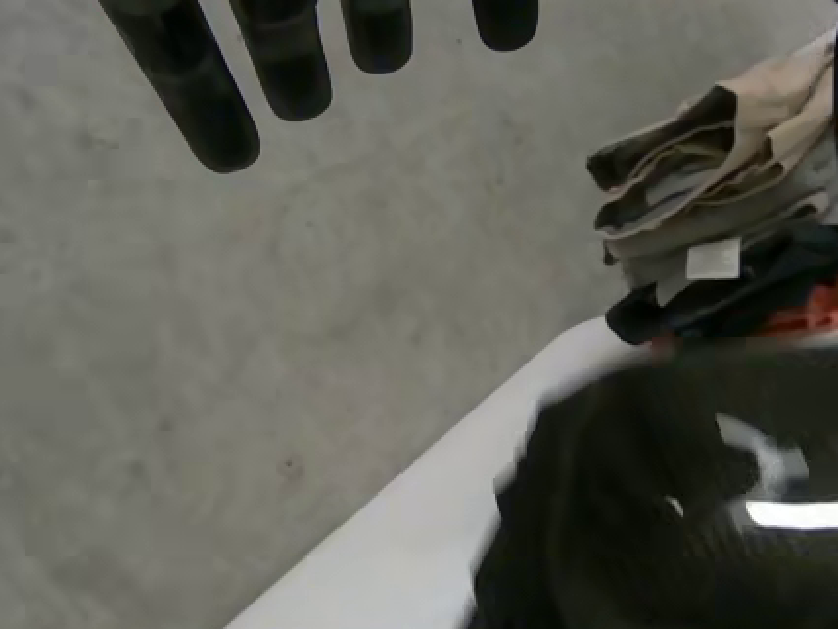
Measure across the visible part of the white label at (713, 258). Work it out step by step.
True size ≈ 4.3 cm
Opposite edges: (688, 258), (739, 258)
Size in the image = 739 - 688 = 51 px
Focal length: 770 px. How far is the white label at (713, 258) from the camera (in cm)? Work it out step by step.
Distance = focal length × true size / size in the image = 770 × 4.3 / 51 = 64.9 cm
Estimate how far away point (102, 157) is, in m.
0.630
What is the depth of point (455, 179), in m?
0.918
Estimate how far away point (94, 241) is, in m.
0.615
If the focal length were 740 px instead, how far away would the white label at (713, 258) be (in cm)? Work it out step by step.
Distance = focal length × true size / size in the image = 740 × 4.3 / 51 = 62.4 cm
